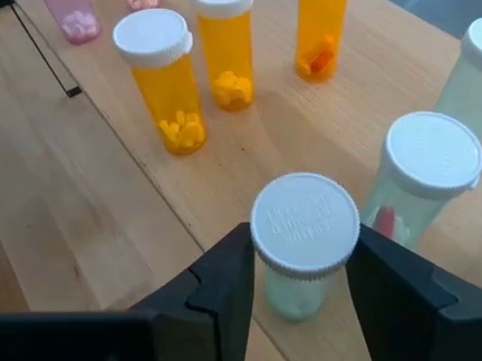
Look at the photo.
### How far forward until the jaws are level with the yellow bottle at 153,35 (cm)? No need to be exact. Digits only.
4

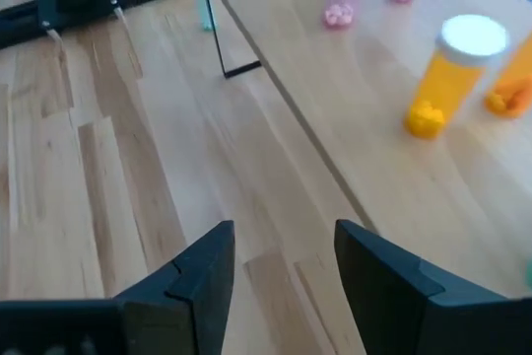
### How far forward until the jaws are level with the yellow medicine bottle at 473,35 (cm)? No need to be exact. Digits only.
5

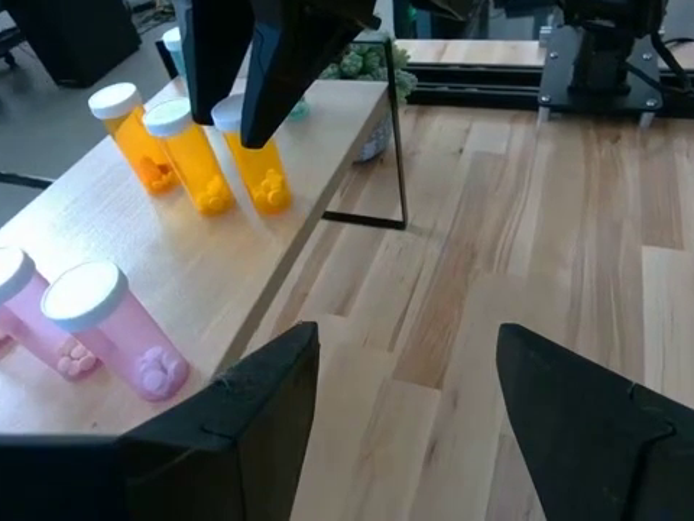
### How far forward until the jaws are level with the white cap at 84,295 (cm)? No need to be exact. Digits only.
5

